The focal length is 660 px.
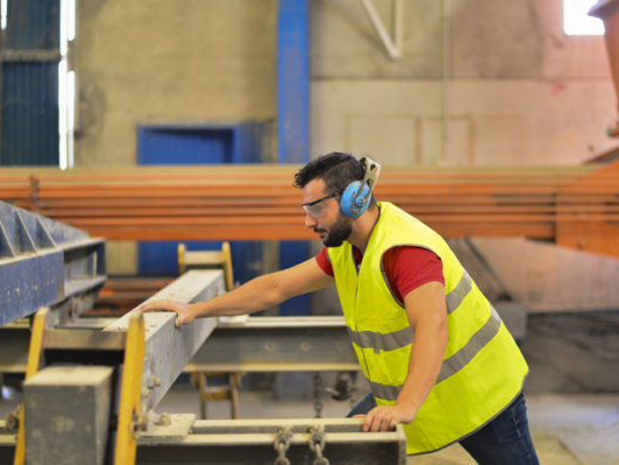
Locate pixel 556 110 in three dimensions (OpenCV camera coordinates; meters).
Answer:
(2.42, -1.20, 6.37)

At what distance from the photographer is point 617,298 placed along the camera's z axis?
636 cm

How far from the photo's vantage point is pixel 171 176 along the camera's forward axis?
14.8 ft

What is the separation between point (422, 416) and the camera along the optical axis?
1977 millimetres

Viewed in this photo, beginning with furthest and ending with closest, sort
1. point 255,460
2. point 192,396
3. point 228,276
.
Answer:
point 192,396 > point 228,276 > point 255,460

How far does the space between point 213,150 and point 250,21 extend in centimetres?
130

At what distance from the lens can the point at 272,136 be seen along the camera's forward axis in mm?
6321

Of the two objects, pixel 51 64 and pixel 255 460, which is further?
pixel 51 64

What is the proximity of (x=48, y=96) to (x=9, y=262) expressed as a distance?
4.63m

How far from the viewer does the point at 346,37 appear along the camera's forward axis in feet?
20.7

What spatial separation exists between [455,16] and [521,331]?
10.1 ft

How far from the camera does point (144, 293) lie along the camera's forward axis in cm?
473

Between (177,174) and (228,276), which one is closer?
(228,276)

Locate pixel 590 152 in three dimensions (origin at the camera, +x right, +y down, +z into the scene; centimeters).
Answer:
(275, -79, 636)

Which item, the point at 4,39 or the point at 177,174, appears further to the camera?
the point at 4,39

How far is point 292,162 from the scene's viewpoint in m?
6.06

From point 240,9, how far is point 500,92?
8.72 ft

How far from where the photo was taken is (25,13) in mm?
6357

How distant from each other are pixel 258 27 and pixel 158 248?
2354 millimetres

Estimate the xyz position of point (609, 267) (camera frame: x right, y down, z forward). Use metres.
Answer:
(2.94, 0.34, 6.36)

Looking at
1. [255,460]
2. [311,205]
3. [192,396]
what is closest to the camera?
[255,460]

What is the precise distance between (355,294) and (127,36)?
204 inches

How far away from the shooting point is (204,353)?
310cm
